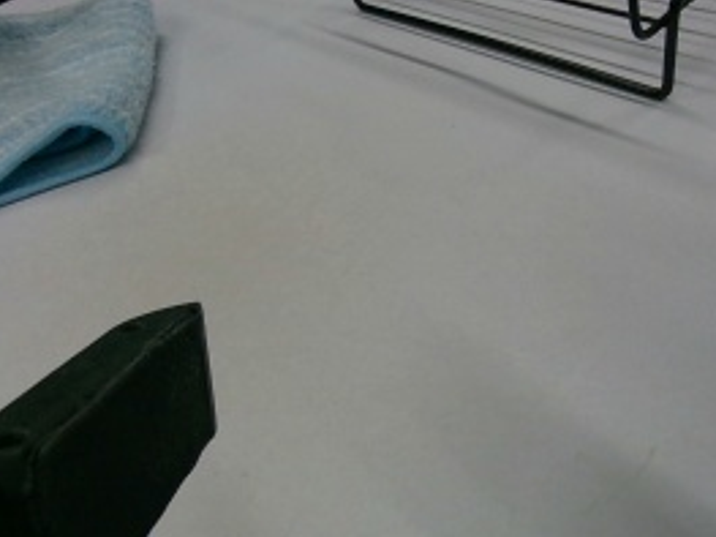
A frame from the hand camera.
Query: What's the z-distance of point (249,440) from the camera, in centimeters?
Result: 17.5 centimeters
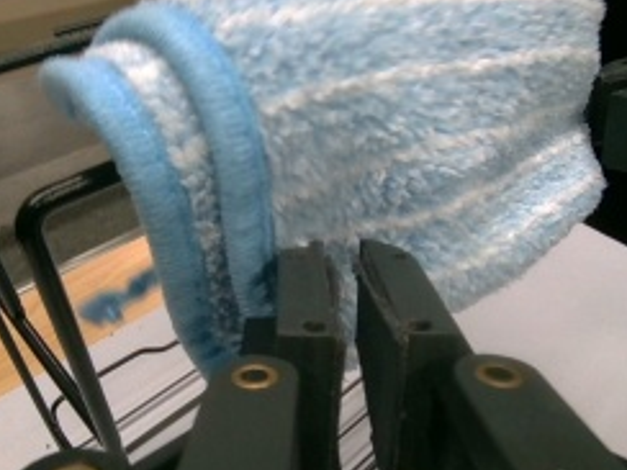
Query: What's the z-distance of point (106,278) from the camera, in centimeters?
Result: 45.2 centimeters
